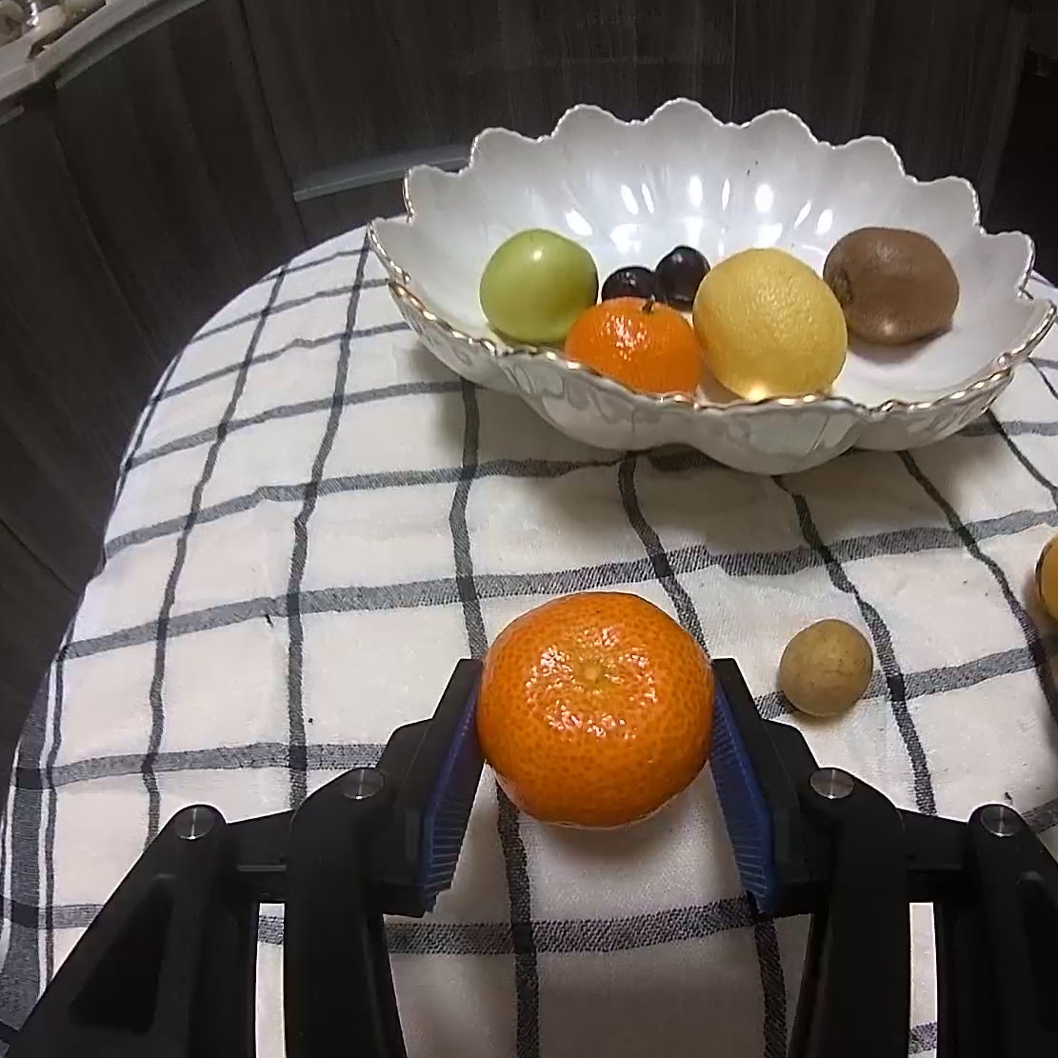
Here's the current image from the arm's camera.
Tap the small brown round fruit at (827, 662) on its right side, camera view. Does the small brown round fruit at (827, 662) end up closer or farther, relative to the small mandarin at (641, 344)?
A. closer B. farther
Answer:
A.
From the point of view of a person staring straight into this camera, is the small brown round fruit at (827, 662) toward their right or left?
A. right B. left
Answer:
B.
Pushing a blind up over this picture from the bottom, which disappears first: the large orange mandarin at (593, 713) or the lemon at (768, 323)?
A. the large orange mandarin B. the lemon
Answer:
A.
Suppose a cable pulls the small mandarin at (641, 344) and the large orange mandarin at (593, 713) toward the lens at the same speed. Does the large orange mandarin at (593, 713) arrive first?
A. no B. yes
Answer:
B.
Flicking between left and right images of a stereo camera here, which would appear to jump more: the large orange mandarin at (593, 713) or the small mandarin at (641, 344)?
A. the small mandarin B. the large orange mandarin
Answer:
B.
